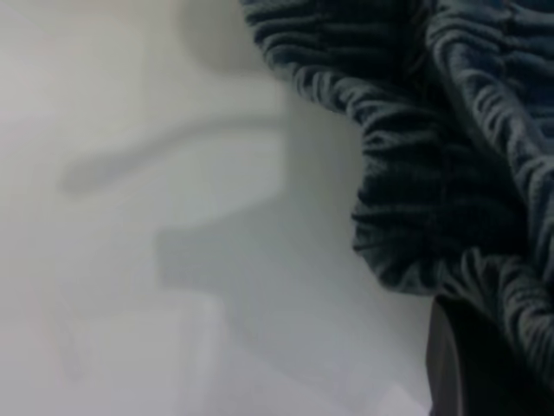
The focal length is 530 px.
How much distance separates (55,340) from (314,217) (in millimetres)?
97

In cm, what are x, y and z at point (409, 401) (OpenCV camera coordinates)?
(4.6, 6.8, 19.5)

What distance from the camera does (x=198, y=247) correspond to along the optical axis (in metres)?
0.181

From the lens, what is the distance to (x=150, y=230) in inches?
7.06

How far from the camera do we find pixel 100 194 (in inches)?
6.96

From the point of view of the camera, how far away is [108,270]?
0.181 m

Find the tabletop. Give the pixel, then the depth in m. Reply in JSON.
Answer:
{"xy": [130, 217], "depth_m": 0.178}

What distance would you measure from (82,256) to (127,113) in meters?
0.050

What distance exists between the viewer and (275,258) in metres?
0.181

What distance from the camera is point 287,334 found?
18.5cm

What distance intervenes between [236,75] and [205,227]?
0.051 m

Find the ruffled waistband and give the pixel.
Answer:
[450, 156]

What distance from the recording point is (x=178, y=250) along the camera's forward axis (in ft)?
0.593

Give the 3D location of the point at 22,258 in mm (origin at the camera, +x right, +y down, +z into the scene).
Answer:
(-85, 15, 176)

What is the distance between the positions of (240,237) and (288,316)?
0.107 ft

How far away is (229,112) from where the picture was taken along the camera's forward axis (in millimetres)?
175
